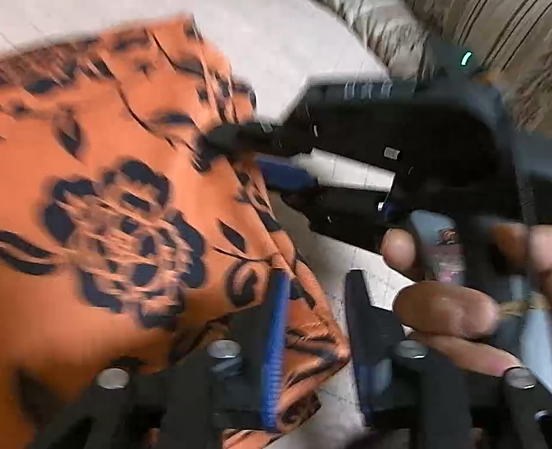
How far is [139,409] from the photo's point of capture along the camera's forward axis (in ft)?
0.240

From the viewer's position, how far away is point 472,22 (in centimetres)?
44.0

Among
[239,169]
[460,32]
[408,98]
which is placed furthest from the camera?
[460,32]

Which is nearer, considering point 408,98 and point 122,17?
point 408,98

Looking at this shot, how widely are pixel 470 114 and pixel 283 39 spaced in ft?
1.137

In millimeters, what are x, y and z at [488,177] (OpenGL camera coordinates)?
(98, 21, -148)

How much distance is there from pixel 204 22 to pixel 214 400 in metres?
0.418

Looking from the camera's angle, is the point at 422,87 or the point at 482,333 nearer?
the point at 482,333

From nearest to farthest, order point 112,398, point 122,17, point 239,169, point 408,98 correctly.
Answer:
point 112,398 < point 408,98 < point 239,169 < point 122,17

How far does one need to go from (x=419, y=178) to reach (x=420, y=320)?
72mm

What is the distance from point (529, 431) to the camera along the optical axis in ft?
0.174

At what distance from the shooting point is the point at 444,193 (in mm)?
165

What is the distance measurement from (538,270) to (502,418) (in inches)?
3.84

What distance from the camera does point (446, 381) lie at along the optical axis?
0.231ft

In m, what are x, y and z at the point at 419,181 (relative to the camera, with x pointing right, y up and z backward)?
(0.071, 0.021, -0.171)

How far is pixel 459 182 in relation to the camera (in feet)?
0.523

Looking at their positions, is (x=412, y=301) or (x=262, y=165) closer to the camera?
(x=412, y=301)

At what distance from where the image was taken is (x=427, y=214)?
16.5cm

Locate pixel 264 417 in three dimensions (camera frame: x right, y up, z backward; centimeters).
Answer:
(-0.3, -4.4, -7.5)

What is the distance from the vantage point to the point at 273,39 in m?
0.415

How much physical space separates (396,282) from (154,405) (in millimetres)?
262

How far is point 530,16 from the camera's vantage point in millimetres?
352

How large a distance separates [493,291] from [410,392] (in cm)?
8.6
